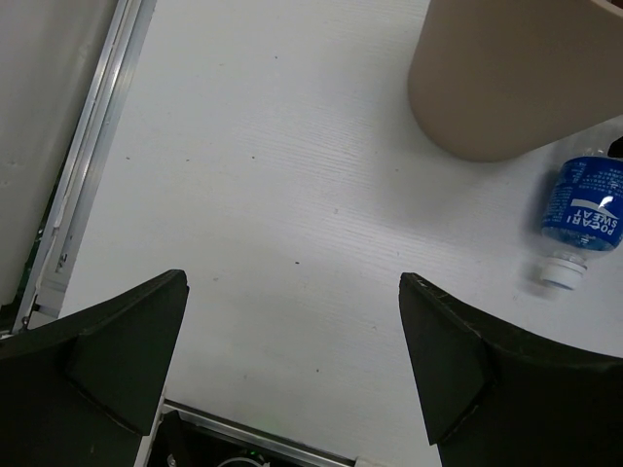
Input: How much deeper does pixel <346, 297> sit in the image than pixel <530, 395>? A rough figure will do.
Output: roughly 326 mm
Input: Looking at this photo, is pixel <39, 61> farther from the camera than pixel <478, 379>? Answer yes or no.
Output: yes
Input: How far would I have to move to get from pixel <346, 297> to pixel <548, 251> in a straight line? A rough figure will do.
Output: roughly 206 mm
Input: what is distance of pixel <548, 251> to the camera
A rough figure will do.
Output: roughly 376 mm
